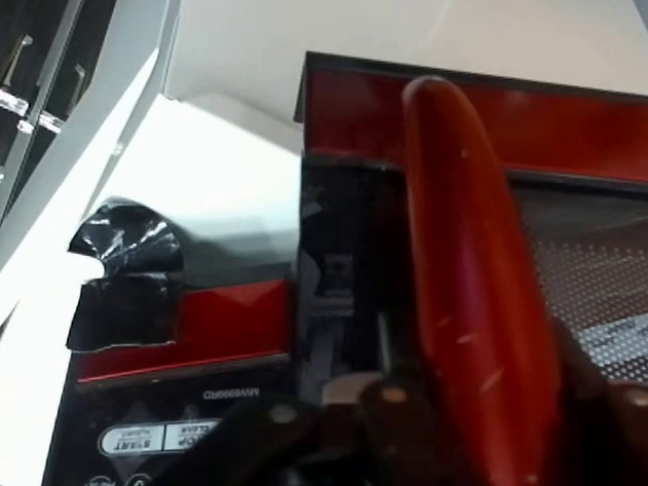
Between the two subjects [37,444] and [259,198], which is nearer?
[259,198]

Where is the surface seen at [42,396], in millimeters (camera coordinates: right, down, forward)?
(-173, 95, 465)

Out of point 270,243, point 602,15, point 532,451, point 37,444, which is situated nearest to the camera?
point 532,451

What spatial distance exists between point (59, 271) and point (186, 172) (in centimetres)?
9.7

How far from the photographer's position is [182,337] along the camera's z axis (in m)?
0.313

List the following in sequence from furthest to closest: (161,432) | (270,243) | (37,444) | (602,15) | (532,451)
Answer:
(602,15) → (37,444) → (270,243) → (161,432) → (532,451)

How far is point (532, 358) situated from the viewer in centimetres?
14.2

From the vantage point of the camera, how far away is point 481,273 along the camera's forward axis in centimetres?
15.3

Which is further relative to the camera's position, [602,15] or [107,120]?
[602,15]

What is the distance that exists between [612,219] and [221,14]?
20.8 cm

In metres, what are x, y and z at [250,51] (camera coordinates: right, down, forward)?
(-0.033, -0.086, 0.345)

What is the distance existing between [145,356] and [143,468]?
0.045 m

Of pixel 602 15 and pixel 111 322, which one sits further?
pixel 602 15

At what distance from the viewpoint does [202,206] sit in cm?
34.1

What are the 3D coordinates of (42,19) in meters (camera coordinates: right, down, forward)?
(-0.505, -0.402, 1.385)

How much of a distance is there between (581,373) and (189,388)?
19.4 cm

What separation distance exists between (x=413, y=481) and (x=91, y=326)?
0.787 ft

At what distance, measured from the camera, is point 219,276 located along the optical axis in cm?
36.4

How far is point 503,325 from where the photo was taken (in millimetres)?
145

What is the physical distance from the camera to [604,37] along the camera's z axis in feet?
2.296

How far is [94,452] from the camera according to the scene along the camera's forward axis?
0.280 m

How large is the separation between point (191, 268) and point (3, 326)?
0.654ft

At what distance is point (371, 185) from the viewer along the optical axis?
21.9 centimetres
